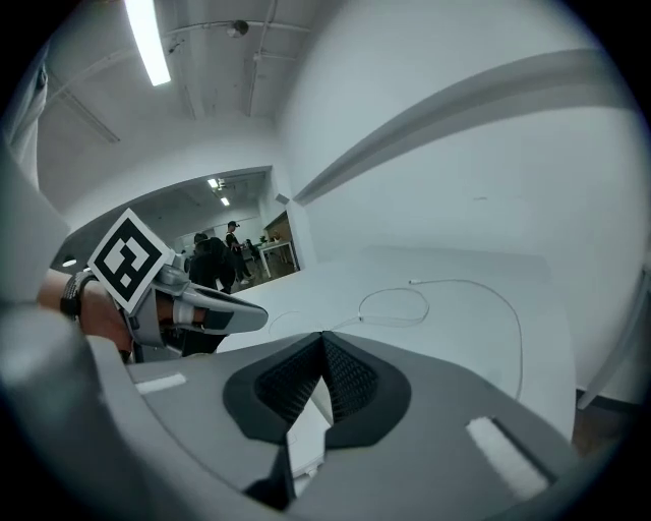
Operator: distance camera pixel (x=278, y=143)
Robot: That's 226.6 centimeters.
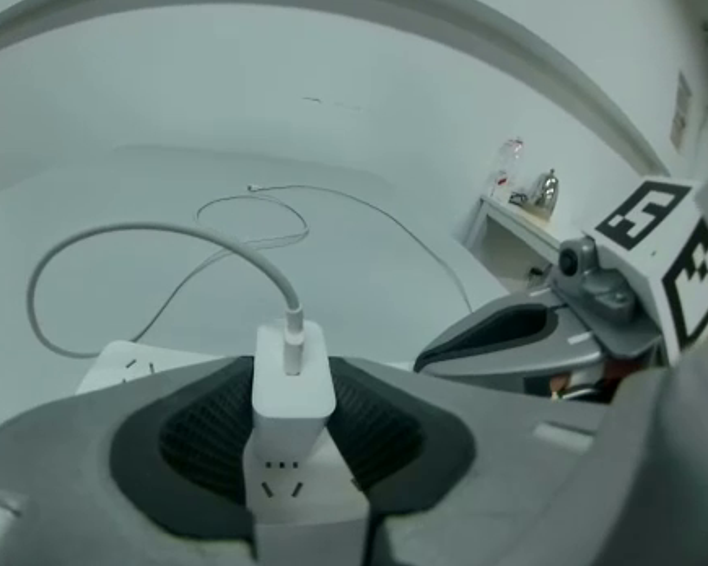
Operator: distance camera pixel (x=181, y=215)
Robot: That's 29.5 centimeters.
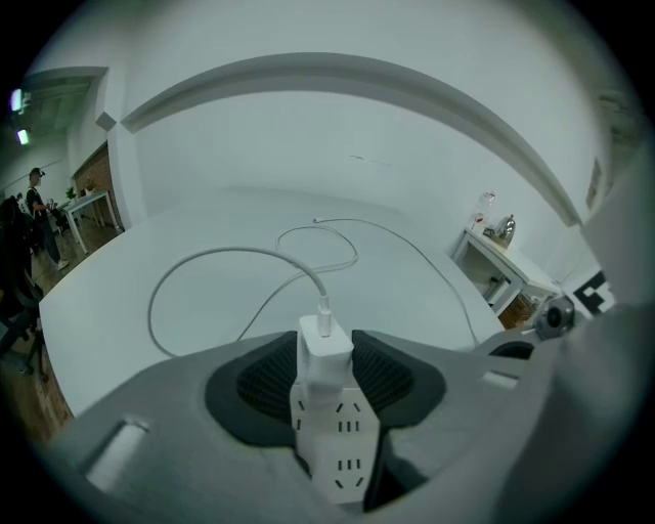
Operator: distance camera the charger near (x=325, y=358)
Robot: That's 8.0 centimeters.
